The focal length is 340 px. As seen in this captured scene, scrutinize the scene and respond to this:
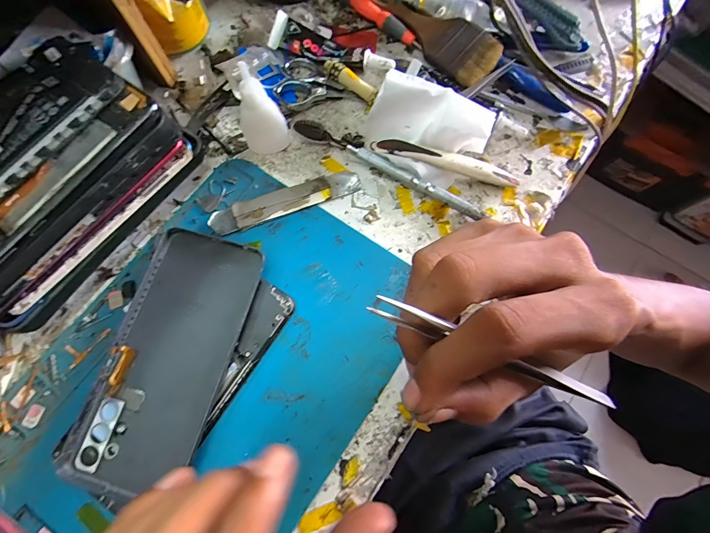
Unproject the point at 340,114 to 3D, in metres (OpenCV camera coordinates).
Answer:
(-0.013, -0.129, 0.291)

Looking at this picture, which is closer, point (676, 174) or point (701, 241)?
point (676, 174)

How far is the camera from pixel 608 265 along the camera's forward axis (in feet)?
4.024

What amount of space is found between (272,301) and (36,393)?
164mm

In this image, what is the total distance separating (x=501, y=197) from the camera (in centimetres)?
26.9

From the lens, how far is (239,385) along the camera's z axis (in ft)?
0.733

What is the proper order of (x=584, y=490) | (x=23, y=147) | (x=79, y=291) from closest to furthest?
(x=23, y=147), (x=79, y=291), (x=584, y=490)

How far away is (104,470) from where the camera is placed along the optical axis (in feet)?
0.674

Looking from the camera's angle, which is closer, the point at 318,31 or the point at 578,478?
the point at 318,31

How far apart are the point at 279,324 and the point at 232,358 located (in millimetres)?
36

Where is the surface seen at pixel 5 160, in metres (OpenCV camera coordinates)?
(-0.191, -0.058, 0.186)

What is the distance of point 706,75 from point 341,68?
3.258ft

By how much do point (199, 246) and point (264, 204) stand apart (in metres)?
0.056

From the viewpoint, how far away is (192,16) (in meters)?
0.278

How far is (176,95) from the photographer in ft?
0.956

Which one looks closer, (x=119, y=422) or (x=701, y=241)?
(x=119, y=422)

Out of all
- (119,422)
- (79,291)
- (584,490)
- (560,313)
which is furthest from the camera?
(584,490)

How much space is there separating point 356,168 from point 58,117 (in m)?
0.188

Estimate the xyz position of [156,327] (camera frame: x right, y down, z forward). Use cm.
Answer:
(-13.2, 4.1, 22.8)

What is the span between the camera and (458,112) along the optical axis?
0.248 metres

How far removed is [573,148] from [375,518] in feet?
0.991

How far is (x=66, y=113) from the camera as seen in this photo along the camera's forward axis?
19.3cm

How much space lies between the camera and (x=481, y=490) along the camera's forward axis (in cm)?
38.4
